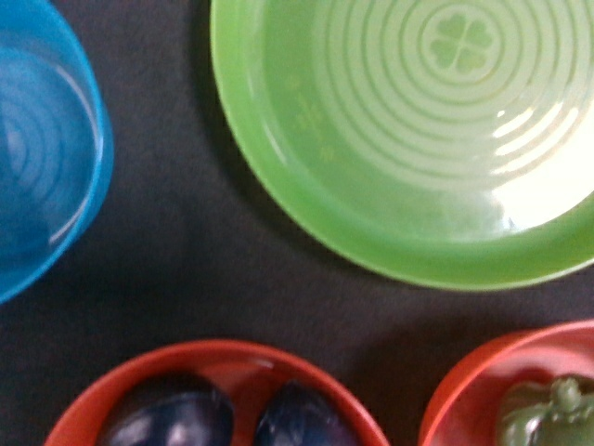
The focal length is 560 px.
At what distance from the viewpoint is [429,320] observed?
0.730 feet

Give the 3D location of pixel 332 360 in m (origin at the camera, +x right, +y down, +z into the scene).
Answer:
(0.014, 0.054, 0.223)

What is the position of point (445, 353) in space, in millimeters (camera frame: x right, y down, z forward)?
(58, 51, 223)

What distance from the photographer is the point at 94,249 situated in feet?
0.734

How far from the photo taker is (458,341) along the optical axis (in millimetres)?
223

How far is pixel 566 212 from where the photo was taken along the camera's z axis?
21.8cm

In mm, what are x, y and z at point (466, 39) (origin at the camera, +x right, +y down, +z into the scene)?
(64, -71, 218)

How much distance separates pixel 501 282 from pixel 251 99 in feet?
0.373

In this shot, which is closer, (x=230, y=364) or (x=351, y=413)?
(x=351, y=413)

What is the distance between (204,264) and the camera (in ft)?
0.732

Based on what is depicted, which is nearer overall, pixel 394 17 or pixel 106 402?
pixel 106 402

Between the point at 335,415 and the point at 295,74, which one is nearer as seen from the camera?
the point at 335,415

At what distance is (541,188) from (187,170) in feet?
0.451

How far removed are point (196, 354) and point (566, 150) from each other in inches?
6.21

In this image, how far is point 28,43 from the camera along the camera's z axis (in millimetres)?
217

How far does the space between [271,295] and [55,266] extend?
0.282ft

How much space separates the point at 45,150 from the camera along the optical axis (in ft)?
0.729

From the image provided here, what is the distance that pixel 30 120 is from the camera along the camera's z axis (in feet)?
0.729

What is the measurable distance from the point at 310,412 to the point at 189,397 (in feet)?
0.132

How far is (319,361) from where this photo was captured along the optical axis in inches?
8.79

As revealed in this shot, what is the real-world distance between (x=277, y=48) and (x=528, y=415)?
15.9cm
